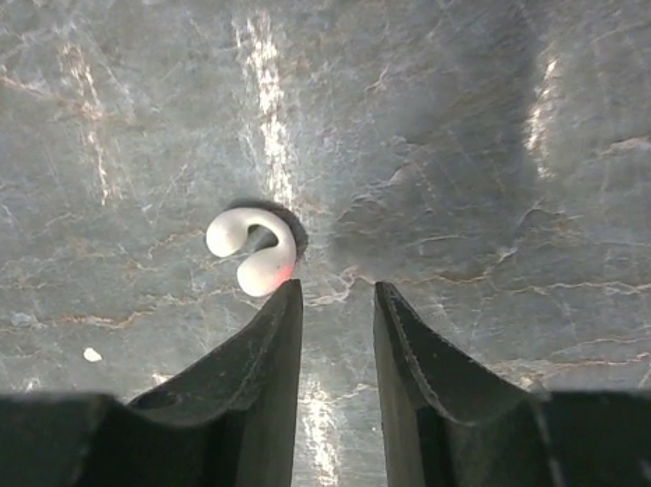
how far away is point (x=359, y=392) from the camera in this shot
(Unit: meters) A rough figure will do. 0.19 m or so.
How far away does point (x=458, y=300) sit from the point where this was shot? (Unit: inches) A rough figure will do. Roughly 6 in.
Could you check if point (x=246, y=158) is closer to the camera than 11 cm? No
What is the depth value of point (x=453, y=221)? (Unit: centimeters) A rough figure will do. Roughly 15 cm.
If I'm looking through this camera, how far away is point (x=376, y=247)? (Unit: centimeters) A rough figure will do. 16 cm from the camera.
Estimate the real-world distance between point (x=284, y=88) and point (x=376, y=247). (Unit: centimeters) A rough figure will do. Roughly 5 cm in a straight line.
